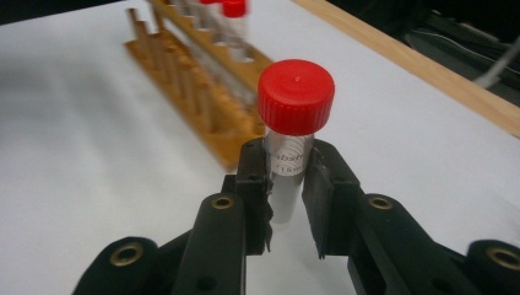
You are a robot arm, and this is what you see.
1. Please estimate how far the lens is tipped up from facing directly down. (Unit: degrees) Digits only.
38
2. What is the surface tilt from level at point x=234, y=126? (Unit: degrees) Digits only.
1
